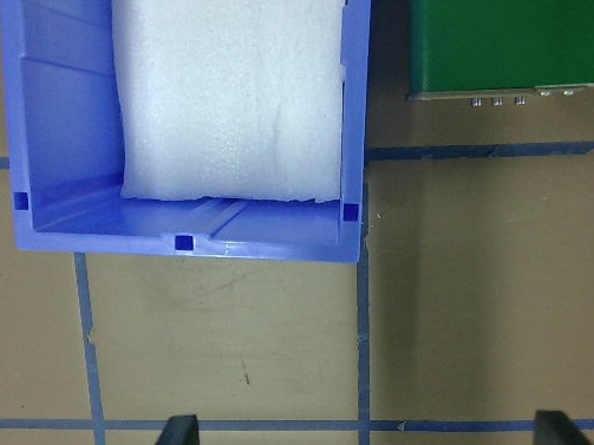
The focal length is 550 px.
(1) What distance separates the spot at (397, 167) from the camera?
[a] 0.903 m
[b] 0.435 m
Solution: b
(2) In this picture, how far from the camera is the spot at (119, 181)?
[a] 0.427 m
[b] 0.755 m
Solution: a
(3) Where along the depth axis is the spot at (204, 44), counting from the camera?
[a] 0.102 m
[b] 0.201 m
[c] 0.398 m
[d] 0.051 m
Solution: c
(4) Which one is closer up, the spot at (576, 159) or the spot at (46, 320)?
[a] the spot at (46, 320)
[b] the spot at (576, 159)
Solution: b
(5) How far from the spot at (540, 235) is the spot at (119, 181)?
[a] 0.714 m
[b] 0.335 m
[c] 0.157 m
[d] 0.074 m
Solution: b
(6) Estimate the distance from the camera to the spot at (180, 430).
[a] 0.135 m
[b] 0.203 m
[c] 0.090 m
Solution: a
